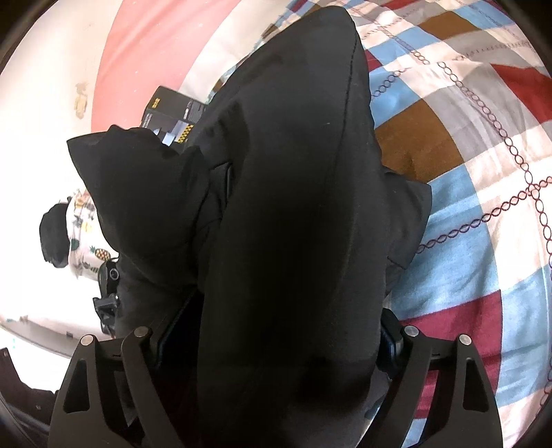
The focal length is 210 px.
Q1. Need depth of the spot at pixel <449, 266> from the camera. Round it.
A1. 0.08 m

Q2. hey which is further back, the spot at pixel <392, 340> or the spot at pixel <421, 214>
A2. the spot at pixel <421, 214>

Q3. Is the separation between the spot at pixel <171, 70> and the camera under 0.4 m?
A3. no

Q4. Looking at this photo, is the spot at pixel <435, 247> or the spot at pixel <388, 132> farther from where the picture was taken?
A4. the spot at pixel <388, 132>

Q5. Could you estimate how far the spot at pixel <423, 357> is from the camera? Round it.
A5. 0.05 m

